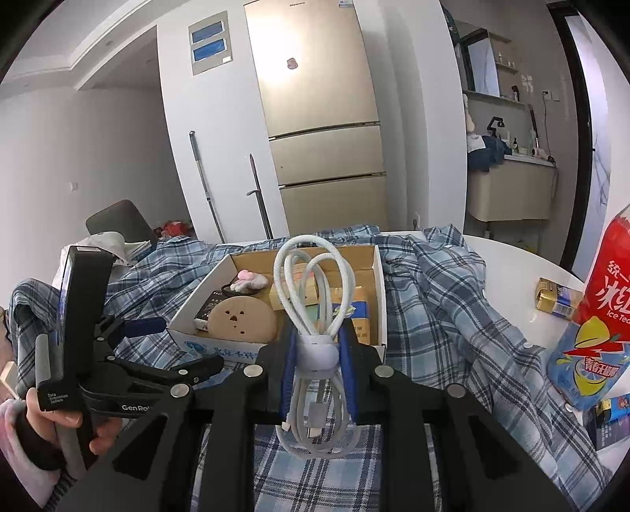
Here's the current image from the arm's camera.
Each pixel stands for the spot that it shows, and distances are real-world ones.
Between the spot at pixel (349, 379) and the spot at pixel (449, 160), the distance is 1.326 meters.
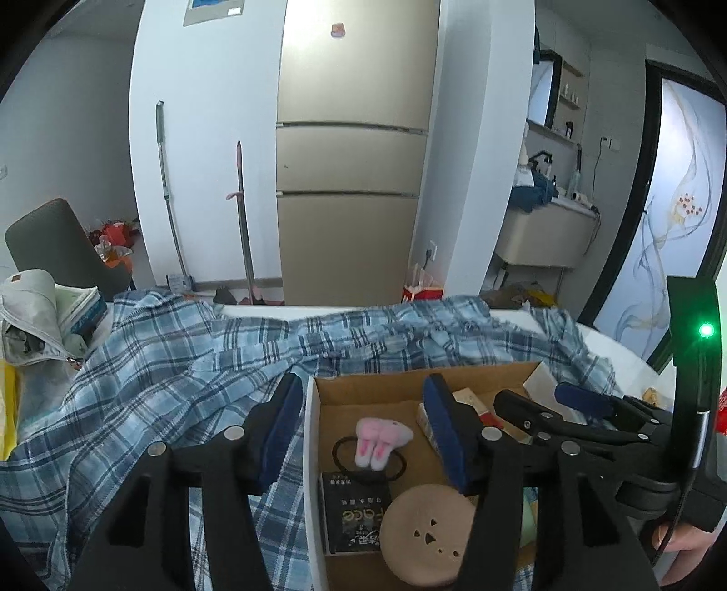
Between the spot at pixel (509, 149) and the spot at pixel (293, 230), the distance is 0.990 meters.
